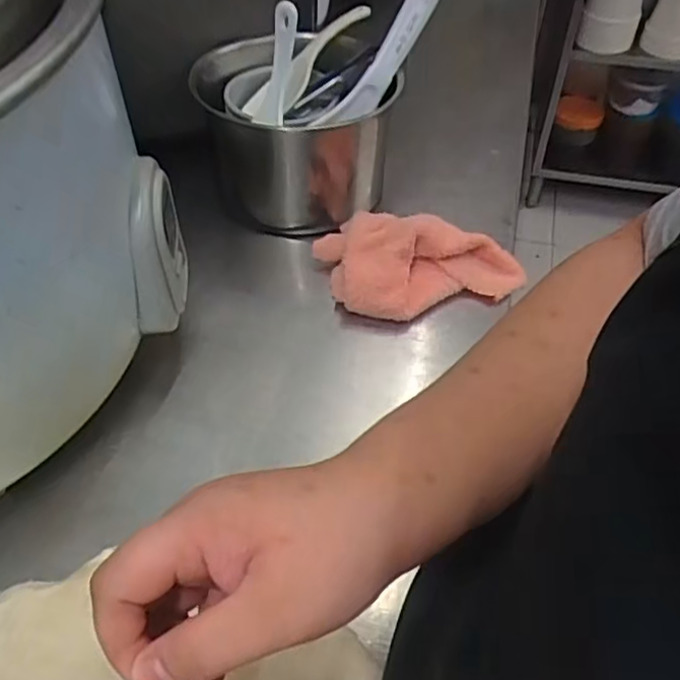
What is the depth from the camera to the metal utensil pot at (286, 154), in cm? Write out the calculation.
Edges: (188, 83), (405, 83)
Real span across the view ≈ 21.0 cm
Span in the image = 405 − 188 = 217 px
Focal length ≈ 660 px
Distance = focal length × real span / span in the image = 660 × 21.0 / 217 = 63.9 cm
